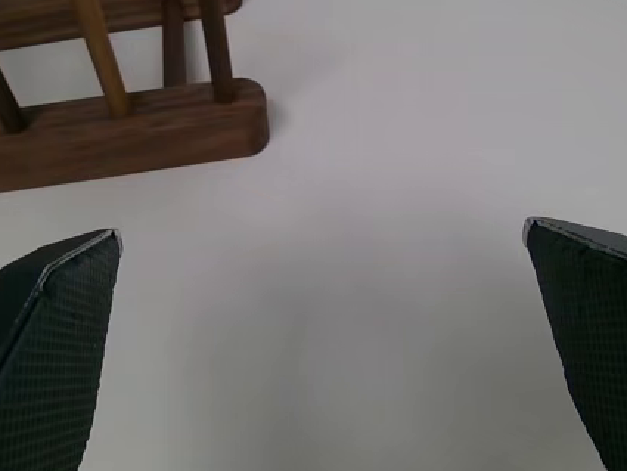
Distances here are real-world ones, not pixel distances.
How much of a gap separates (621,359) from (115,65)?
163mm

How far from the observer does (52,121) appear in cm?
20.3

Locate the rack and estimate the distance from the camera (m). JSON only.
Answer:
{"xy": [44, 133], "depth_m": 0.200}

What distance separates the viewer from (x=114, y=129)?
0.202m

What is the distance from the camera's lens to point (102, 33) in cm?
17.3

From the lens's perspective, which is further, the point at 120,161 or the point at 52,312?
the point at 120,161

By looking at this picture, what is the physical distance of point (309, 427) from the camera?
14.9cm

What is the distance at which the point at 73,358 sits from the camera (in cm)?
7.8

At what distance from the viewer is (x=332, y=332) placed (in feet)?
0.536

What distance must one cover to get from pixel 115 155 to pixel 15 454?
0.161m

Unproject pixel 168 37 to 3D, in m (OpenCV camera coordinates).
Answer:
(-0.064, -0.087, 0.250)

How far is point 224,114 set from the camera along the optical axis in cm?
20.4

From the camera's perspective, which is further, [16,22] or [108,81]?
[16,22]

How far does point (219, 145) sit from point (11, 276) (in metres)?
0.144

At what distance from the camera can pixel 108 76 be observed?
183mm

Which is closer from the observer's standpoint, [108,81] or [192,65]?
[108,81]

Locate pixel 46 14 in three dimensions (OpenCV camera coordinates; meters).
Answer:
(-0.129, -0.107, 0.266)
